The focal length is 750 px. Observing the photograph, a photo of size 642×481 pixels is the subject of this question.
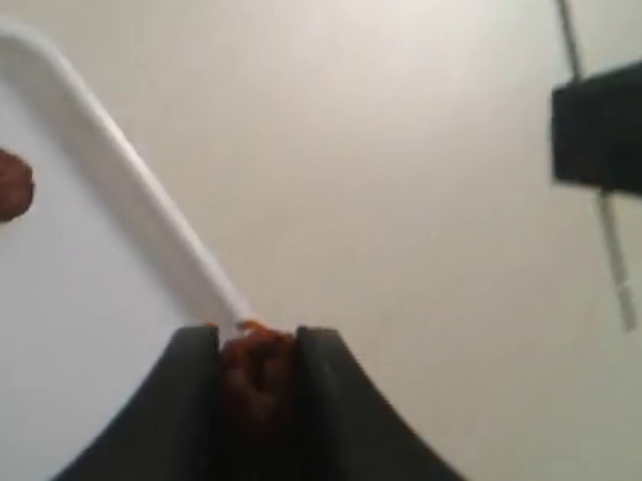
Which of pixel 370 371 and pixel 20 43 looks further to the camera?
pixel 370 371

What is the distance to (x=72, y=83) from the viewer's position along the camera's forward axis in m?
0.274

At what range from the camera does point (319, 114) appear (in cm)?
35.7

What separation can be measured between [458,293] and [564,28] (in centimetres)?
20.6

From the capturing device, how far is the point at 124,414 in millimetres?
89

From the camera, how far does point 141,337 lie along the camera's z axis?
286mm

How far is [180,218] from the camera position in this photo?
297 mm

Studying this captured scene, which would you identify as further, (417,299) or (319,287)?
(417,299)

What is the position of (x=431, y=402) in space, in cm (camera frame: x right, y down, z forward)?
(5.3, 7.8, 38.3)

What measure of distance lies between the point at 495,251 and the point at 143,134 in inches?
8.58

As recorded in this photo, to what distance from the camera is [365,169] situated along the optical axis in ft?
1.221

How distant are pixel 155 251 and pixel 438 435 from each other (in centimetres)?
17.6

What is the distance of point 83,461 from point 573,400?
0.417 m

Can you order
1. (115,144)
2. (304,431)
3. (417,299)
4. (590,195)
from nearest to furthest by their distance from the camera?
(304,431) < (115,144) < (417,299) < (590,195)

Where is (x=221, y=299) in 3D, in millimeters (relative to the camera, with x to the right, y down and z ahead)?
(-40, 24, 305)

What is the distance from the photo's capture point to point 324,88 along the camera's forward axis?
1.182 ft

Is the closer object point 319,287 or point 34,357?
point 34,357

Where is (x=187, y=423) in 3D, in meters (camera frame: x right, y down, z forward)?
(-0.015, 0.021, 0.087)

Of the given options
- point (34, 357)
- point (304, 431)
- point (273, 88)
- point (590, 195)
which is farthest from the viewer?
point (590, 195)

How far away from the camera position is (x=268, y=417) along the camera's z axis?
10.8 cm

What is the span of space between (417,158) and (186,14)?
146mm

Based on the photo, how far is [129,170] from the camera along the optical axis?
0.285 meters

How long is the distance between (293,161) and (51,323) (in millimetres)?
133
